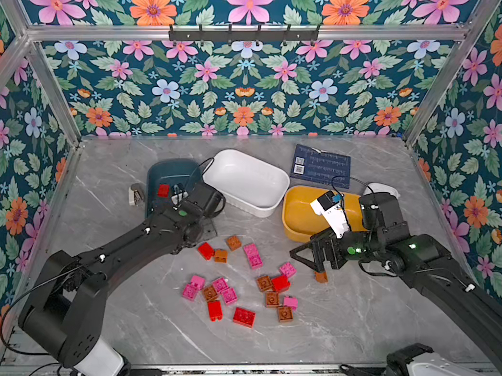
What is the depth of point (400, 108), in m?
1.168
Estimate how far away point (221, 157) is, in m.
1.086
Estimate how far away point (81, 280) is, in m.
0.479
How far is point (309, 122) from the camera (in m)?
1.210
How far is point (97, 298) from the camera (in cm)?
43.8
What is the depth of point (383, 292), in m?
0.886
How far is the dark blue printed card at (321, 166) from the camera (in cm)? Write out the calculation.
Opposite edges: (293, 160), (349, 173)
Real size ≈ 18.1 cm
Size in the image = sqrt((349 - 293)^2 + (173 - 160)^2) = 57 px
Focal length ≈ 350 px
Depth = focal length * real size / size in the image = 350 * 18.1 / 57 = 111.1 cm
